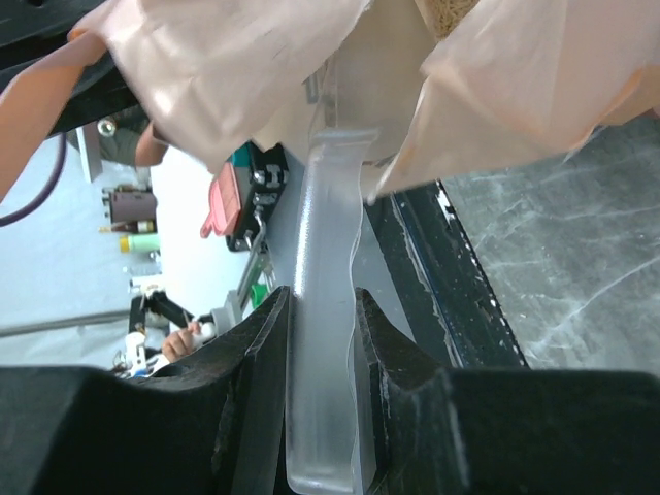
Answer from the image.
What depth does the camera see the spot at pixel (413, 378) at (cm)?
7

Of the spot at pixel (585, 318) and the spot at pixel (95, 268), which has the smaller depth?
spot at pixel (585, 318)

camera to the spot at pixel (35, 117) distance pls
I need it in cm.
12

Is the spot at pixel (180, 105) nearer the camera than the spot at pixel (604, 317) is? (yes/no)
yes

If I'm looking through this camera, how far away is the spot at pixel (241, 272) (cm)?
100

